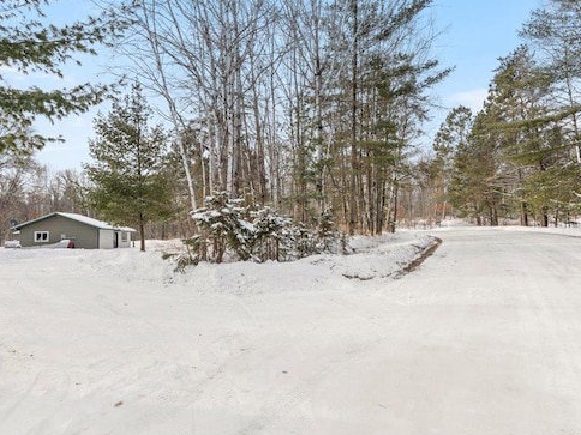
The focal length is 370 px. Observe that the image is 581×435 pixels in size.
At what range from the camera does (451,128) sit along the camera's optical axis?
3059 centimetres

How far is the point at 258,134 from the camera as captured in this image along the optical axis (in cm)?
1226

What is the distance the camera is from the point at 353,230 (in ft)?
42.8

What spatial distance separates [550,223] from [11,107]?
3936 centimetres

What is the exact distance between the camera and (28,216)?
154 ft

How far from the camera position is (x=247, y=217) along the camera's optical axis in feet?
28.3

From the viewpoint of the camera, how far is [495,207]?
3025 centimetres

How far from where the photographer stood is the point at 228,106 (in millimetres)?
8420

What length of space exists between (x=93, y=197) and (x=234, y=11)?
12398mm

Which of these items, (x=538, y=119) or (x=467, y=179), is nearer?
(x=538, y=119)

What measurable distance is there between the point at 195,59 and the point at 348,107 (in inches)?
251

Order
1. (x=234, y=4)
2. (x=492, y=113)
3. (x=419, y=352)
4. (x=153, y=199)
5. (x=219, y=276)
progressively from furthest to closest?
(x=492, y=113) → (x=153, y=199) → (x=234, y=4) → (x=219, y=276) → (x=419, y=352)

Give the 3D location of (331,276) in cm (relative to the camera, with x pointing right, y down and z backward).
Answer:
(74, 105, -688)

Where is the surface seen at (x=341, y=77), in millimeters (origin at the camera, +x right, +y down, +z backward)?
(1644, -4607, -12053)

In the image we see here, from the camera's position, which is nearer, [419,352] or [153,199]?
[419,352]

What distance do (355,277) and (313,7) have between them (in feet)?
24.0

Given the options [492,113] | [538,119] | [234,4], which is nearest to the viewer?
[234,4]

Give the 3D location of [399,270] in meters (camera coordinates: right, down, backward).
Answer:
(2.23, 1.07, -7.89)

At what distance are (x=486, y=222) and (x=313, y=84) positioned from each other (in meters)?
32.2

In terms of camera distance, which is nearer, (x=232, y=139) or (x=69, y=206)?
(x=232, y=139)

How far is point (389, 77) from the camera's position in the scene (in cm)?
1318

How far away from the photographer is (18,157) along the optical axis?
387 cm

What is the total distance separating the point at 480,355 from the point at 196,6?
28.4 feet
